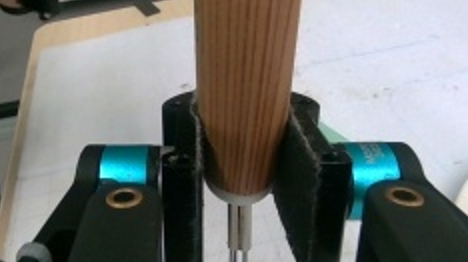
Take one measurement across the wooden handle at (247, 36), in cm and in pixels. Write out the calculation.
Real size ≈ 1.8 cm
Opposite edges: (197, 36), (295, 36)
Size in pixels = 295 - 197 = 98 px
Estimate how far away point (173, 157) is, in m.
0.078
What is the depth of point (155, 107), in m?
0.380
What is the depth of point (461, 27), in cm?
42.3
